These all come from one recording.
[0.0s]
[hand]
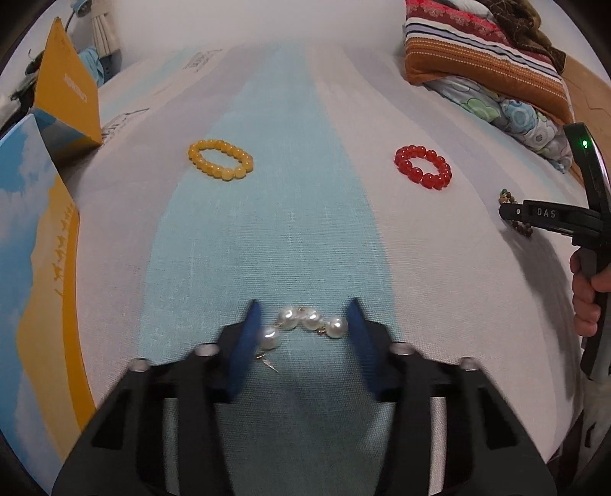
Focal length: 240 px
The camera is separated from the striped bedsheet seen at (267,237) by 0.145 m.
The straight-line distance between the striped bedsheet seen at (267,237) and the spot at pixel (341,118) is 0.224 m.
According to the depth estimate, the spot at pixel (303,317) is 0.115 m from the camera.
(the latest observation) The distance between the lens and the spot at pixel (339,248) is 0.144 m.
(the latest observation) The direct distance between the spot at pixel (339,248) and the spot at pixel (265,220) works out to 0.051 m.
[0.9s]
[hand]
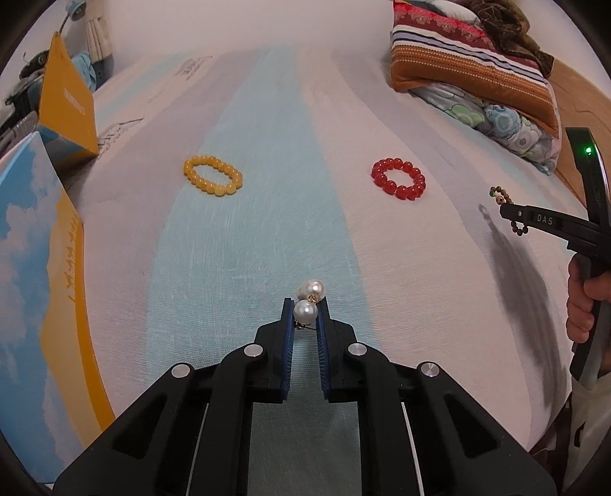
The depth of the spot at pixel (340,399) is 0.064 m.
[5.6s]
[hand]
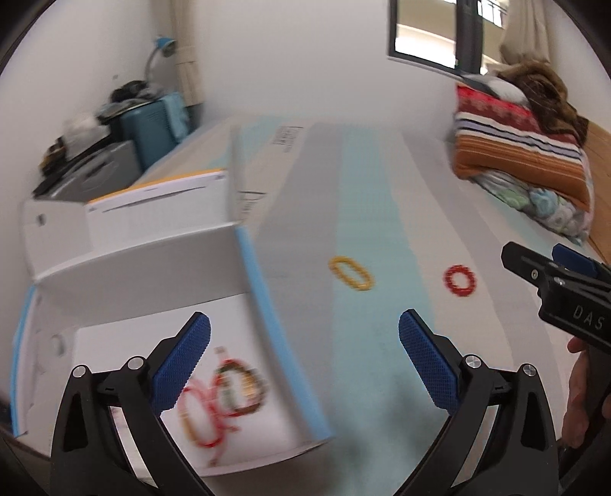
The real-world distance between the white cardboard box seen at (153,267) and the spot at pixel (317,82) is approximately 1.108 m.
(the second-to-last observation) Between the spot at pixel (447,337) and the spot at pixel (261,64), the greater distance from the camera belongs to the spot at pixel (261,64).
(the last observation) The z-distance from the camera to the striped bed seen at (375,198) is 0.564 m.
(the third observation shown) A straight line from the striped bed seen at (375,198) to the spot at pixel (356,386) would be 0.454 m long.
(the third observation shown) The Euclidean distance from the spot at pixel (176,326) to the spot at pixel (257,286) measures 0.174 m.
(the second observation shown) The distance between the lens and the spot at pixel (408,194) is 0.225 m.
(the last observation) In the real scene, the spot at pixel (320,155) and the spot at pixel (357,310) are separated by 0.623 m, point to point.
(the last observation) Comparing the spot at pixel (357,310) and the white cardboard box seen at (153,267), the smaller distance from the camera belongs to the white cardboard box seen at (153,267).
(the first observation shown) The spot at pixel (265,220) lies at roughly 0.153 m from the camera.
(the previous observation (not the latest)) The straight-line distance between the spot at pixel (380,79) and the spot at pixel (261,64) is 0.422 m.
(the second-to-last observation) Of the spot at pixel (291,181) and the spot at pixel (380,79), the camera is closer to the spot at pixel (291,181).
